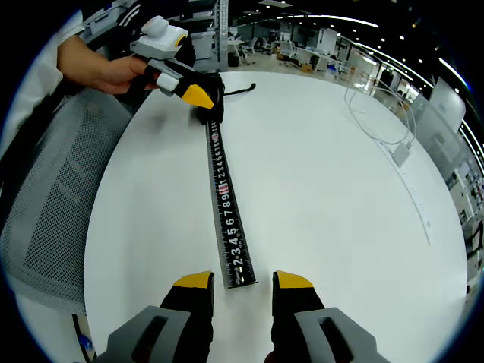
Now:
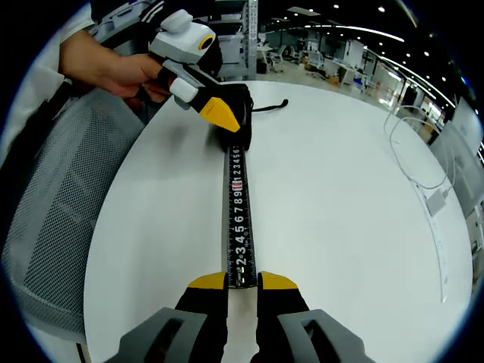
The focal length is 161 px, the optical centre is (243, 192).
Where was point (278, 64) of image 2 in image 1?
[250, 57]
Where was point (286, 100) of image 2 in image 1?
[253, 84]
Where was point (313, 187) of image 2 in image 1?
[278, 143]
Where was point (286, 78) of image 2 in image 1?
[258, 69]
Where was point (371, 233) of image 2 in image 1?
[335, 175]
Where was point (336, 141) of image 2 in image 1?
[299, 112]
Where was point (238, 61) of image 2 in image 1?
[210, 57]
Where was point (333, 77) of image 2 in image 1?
[306, 65]
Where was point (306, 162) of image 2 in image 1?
[272, 127]
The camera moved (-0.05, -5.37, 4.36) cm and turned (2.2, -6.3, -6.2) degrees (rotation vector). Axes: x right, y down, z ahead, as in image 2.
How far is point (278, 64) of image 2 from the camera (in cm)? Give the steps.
In image 1: (250, 57)
Lens distortion: too large to triangulate
Depth ≈ 347.0 cm
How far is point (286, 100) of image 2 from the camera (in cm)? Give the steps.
In image 1: (253, 84)
Lens distortion: too large to triangulate
Depth ≈ 33.5 cm
